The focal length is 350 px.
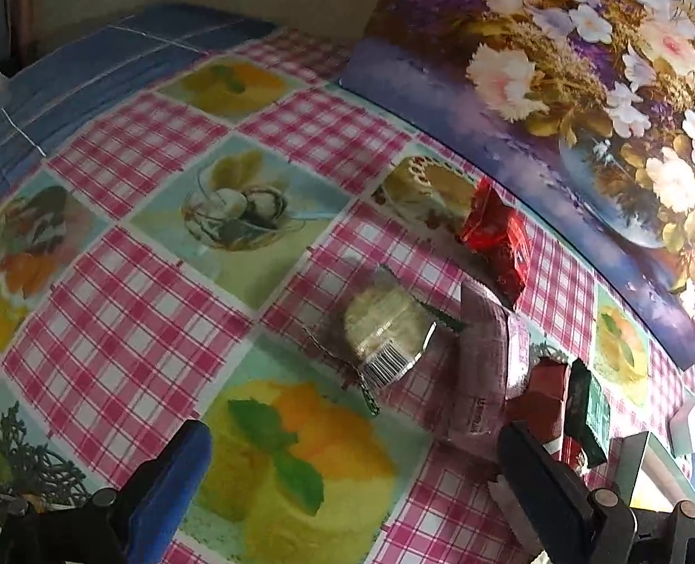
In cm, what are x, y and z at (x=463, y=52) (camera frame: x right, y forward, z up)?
(10.9, 27.3, 22.8)

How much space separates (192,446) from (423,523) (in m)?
0.141

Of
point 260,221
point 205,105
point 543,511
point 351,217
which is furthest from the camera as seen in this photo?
point 205,105

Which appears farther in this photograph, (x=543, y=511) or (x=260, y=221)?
(x=260, y=221)

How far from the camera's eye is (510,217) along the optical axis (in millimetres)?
225

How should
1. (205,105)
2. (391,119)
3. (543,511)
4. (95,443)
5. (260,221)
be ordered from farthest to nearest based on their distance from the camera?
(391,119) → (205,105) → (260,221) → (95,443) → (543,511)

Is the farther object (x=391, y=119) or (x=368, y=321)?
(x=391, y=119)

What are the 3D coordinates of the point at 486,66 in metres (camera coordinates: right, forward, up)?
(0.131, 0.272, 0.213)

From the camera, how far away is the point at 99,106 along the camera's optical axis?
248mm

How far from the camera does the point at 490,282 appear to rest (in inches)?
10.04

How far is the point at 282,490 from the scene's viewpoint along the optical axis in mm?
149

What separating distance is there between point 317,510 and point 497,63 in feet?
1.256

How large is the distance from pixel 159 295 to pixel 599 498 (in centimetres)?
21.6

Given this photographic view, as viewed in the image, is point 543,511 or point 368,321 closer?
point 543,511

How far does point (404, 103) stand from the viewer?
32.8 centimetres

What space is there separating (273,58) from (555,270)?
38.6cm

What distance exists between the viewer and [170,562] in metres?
0.113

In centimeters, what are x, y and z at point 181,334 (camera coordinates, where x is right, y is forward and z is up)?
(-9.1, 17.5, -2.7)

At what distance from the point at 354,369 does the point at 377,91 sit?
293mm

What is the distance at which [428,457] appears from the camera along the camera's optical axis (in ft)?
0.581

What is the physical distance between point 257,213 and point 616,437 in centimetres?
35.4

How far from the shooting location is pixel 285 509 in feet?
0.475

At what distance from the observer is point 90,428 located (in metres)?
0.134
